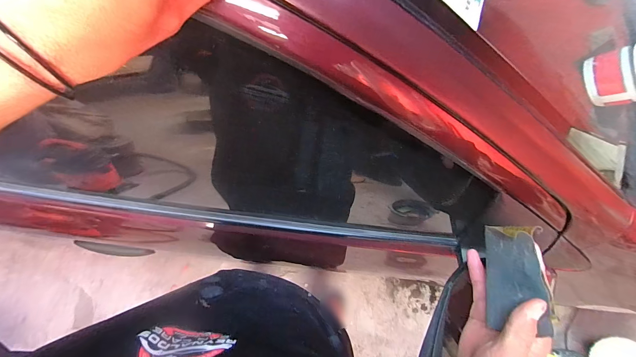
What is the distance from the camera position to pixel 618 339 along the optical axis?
94.8 centimetres

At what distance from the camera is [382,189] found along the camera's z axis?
5.367 feet

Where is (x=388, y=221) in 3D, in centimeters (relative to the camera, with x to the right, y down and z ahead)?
(39.1, 23.9, 162.2)

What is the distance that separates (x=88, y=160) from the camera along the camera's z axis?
1488 mm

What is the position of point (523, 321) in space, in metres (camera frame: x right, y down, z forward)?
(0.186, 0.130, 0.264)

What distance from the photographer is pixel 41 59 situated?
137 millimetres

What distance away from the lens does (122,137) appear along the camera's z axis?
1847 mm

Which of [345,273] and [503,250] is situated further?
[345,273]

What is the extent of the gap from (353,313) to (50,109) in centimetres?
192.5

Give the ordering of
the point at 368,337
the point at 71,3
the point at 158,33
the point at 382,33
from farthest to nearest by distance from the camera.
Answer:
the point at 368,337 → the point at 382,33 → the point at 158,33 → the point at 71,3

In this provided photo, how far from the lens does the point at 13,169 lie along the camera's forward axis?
59.56 inches

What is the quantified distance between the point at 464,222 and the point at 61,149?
1760 mm

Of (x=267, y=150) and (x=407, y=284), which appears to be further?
(x=407, y=284)

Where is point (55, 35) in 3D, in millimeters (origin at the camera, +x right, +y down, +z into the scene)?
(-119, -65, 132)

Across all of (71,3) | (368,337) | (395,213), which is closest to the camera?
(71,3)

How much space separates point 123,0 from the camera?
130 mm

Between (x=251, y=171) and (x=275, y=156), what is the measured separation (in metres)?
0.068

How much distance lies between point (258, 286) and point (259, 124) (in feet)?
1.279

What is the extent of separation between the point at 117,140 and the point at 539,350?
7.153 ft

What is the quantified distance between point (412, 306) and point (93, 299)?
1456 mm

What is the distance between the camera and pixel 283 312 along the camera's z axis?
413mm

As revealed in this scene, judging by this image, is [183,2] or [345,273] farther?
[345,273]

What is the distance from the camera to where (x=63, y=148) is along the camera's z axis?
1.416 m
